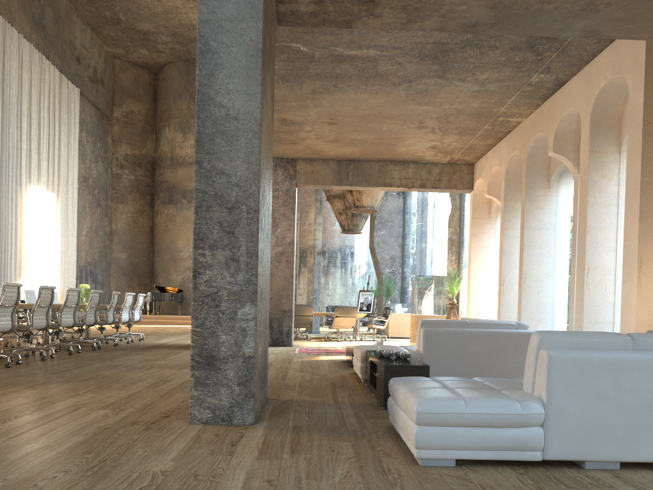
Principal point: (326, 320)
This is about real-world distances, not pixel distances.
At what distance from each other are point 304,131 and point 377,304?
1081 cm

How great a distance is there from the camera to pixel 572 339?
3041 mm

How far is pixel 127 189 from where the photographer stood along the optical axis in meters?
25.2

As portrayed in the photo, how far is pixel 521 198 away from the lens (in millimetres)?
8844

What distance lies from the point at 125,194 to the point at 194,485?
25.0 meters

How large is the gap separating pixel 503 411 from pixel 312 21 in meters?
3.72

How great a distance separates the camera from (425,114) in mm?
8680

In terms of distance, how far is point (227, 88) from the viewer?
3786 millimetres

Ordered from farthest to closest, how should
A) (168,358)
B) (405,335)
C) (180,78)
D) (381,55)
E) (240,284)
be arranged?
(180,78) → (405,335) → (168,358) → (381,55) → (240,284)

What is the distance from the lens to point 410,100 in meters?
8.12

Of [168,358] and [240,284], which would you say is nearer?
[240,284]

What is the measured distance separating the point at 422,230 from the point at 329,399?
80.8 feet

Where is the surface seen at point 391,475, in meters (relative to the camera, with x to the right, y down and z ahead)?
(0.32, 0.76, 2.76)

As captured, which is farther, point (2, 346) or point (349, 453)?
point (2, 346)

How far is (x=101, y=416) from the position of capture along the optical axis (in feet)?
13.0

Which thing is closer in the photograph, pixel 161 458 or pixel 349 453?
pixel 161 458

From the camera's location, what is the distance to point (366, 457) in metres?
3.07

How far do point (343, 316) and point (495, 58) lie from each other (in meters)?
7.76

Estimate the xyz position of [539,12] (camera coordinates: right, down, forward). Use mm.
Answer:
(1734, -2505, 4555)

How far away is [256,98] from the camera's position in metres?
3.79

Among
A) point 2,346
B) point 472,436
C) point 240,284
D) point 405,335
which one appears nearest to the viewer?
point 472,436

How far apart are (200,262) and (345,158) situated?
26.8 ft

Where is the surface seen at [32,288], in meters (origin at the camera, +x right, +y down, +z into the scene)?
(-9.26, -1.01, 17.64)
